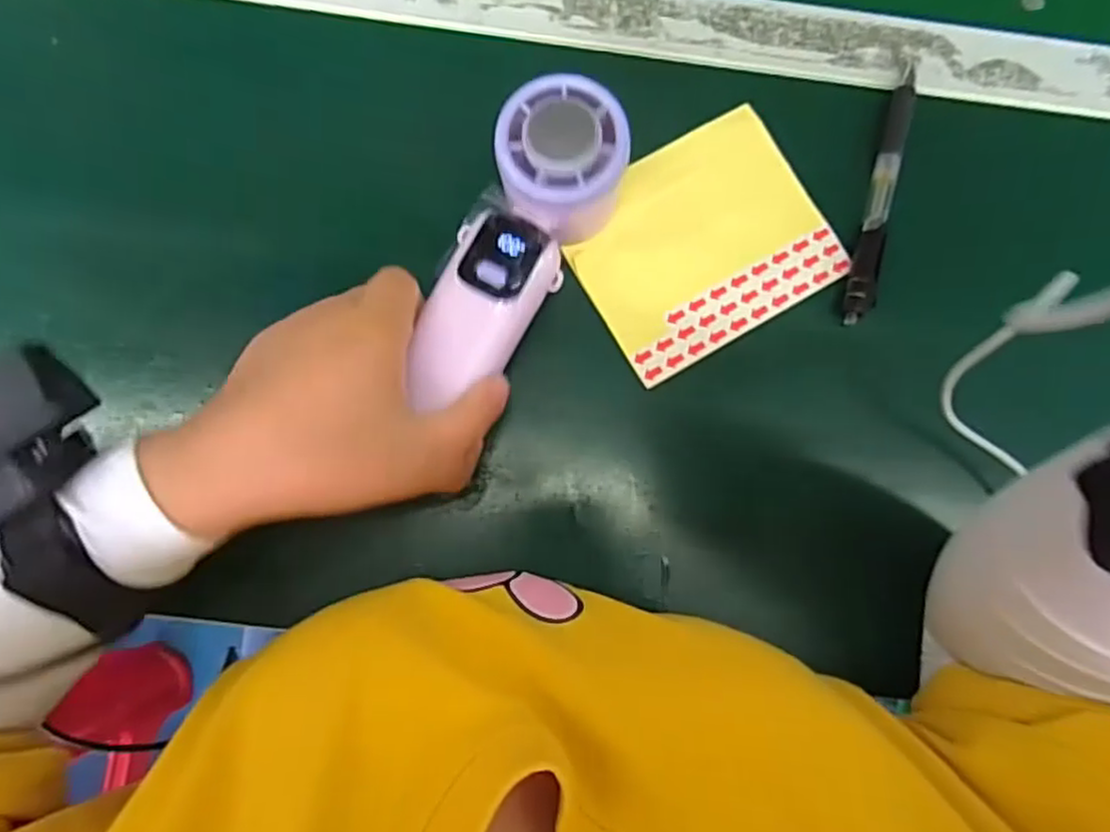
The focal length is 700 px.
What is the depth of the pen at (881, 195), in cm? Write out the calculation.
Edge pixels: (913, 65), (851, 325)
True span parallel to the image plane ≈ 13.1 cm
Span in pixels = √((913 − 851)² + (325 − 65)²) = 267 px
Distance = focal length × true span ÷ span in pixels = 700 × 13.1 ÷ 267 = 34.3 cm
